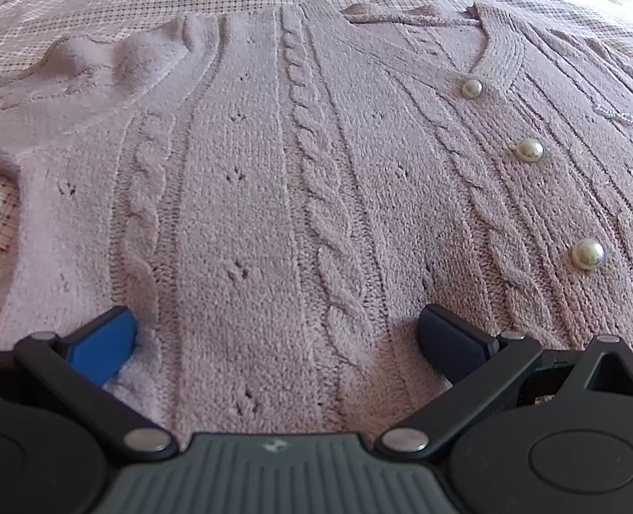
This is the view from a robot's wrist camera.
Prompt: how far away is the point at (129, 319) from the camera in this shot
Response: Approximately 0.136 m.

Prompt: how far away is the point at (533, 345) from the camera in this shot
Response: Approximately 0.092 m.

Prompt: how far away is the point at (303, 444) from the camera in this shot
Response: Approximately 0.065 m.

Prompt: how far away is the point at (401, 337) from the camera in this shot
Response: Approximately 0.148 m.

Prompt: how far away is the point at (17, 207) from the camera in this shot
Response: Approximately 0.171 m.

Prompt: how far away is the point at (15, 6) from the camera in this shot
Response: Approximately 0.462 m.

